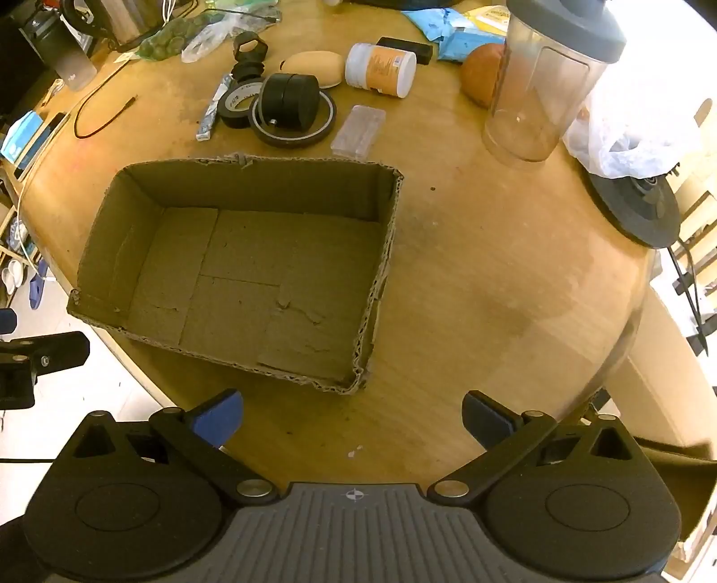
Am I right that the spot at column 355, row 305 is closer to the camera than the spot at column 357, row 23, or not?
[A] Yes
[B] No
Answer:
[A] Yes
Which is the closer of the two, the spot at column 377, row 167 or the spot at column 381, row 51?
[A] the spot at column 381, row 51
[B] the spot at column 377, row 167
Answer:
[B] the spot at column 377, row 167
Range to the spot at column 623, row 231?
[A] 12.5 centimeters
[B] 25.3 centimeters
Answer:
[B] 25.3 centimeters
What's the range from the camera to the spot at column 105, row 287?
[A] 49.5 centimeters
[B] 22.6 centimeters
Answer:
[B] 22.6 centimeters
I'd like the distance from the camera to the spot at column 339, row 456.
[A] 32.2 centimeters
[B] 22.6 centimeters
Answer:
[B] 22.6 centimeters
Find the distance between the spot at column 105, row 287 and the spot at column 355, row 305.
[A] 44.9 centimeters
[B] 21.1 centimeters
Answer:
[B] 21.1 centimeters
